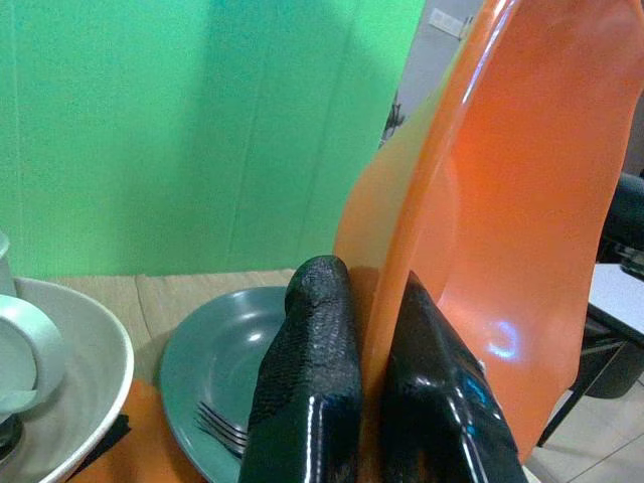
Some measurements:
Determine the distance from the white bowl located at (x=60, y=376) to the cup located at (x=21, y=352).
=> about 0.019 metres
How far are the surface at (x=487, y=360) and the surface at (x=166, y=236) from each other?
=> about 0.322 metres
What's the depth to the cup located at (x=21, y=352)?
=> about 0.176 metres
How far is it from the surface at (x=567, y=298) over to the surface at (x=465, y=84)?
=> about 0.174 metres
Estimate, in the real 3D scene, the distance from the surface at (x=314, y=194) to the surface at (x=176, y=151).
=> about 0.161 metres
